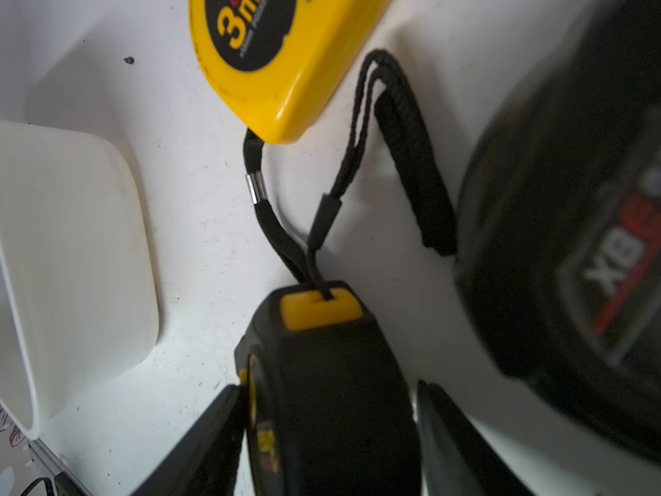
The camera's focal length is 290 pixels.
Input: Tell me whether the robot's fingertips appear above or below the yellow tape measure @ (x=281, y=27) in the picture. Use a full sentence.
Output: The robot's fingertips appear below the yellow tape measure @ (x=281, y=27) in the picture.
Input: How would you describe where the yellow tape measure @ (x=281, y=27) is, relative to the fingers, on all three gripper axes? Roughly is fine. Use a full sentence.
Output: Relative to the gripper's fingertips, the yellow tape measure @ (x=281, y=27) is positioned 14 mm left, 98 mm up and 33 mm forward.
